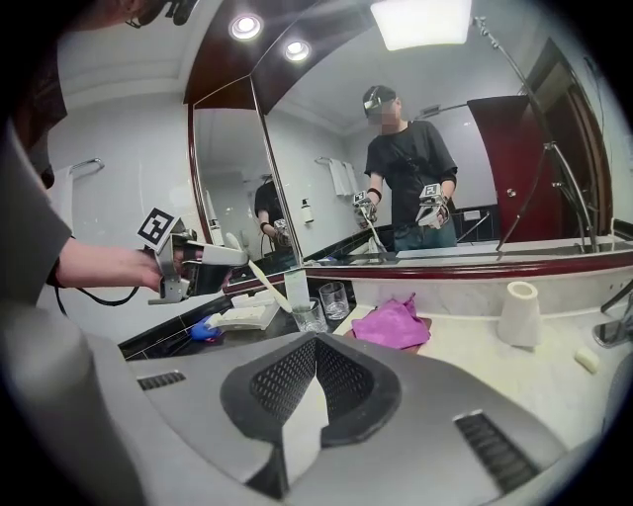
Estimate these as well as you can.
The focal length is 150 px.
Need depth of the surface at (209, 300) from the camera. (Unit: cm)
It's roughly 57.7 cm from the lens.
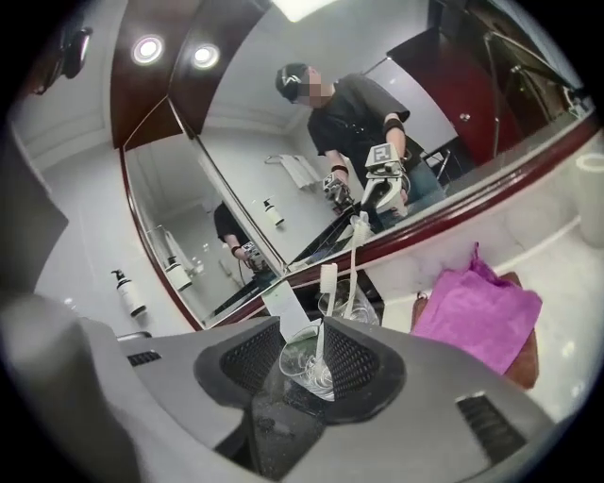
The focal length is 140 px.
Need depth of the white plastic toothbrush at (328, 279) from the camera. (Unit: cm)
It's roughly 14.8 cm from the lens.
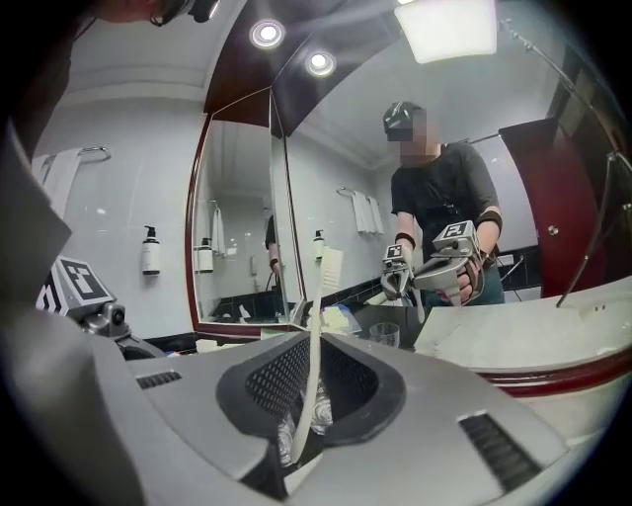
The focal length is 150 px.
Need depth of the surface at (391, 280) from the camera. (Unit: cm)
It's roughly 37.6 cm from the lens.
